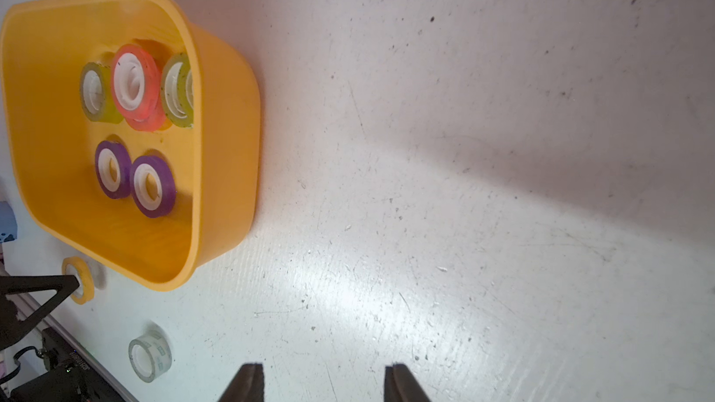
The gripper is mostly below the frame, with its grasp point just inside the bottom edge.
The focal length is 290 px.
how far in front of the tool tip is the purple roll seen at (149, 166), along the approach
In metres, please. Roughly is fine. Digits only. 0.19
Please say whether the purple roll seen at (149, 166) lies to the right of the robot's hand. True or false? false
